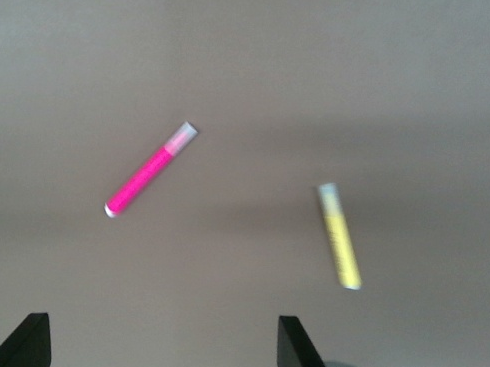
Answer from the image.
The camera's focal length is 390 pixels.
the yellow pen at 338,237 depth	439 millimeters
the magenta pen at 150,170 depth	417 millimeters
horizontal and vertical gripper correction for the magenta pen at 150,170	33 millimeters left / 44 millimeters up
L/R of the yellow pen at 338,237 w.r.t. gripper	right
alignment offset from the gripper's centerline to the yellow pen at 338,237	178 millimeters right / 33 millimeters down
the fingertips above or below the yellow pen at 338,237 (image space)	below
